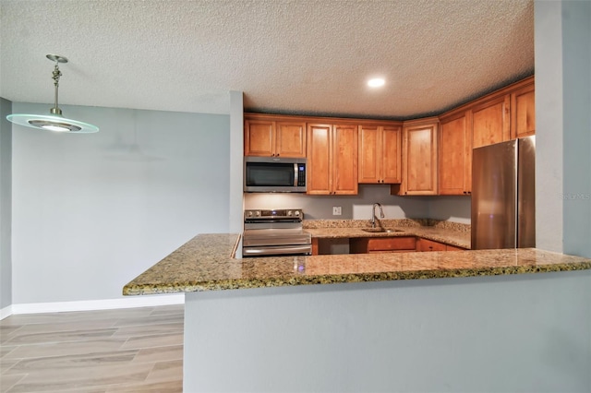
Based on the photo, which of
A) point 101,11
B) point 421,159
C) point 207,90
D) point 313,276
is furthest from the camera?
point 421,159

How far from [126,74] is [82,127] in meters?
0.72

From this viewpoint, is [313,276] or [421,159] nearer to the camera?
[313,276]

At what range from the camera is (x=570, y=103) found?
1219 millimetres

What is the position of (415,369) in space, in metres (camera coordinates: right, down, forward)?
(0.48, 0.69, 1.01)

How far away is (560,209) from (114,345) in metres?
3.38

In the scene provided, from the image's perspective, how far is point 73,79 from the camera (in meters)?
2.35

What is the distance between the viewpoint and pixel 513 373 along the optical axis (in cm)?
108

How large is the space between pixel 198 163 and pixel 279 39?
6.99ft

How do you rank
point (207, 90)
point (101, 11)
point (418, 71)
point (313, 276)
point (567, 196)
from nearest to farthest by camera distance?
point (313, 276) < point (567, 196) < point (101, 11) < point (418, 71) < point (207, 90)

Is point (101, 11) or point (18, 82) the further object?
point (18, 82)

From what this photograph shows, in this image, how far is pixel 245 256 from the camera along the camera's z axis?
267 cm

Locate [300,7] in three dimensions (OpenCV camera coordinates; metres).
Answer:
(0.03, -1.05, 1.41)

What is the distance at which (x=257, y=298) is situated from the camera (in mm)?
936

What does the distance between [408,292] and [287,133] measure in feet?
8.15

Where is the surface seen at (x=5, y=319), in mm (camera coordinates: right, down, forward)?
(-3148, 1336, 2748)

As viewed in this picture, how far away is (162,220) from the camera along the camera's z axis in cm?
326

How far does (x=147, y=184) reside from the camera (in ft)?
10.6

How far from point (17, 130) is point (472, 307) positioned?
4.52 m

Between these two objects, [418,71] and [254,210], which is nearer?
[418,71]

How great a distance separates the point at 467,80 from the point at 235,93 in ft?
7.18

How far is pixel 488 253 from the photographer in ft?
3.96

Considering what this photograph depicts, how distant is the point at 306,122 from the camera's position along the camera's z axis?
318cm
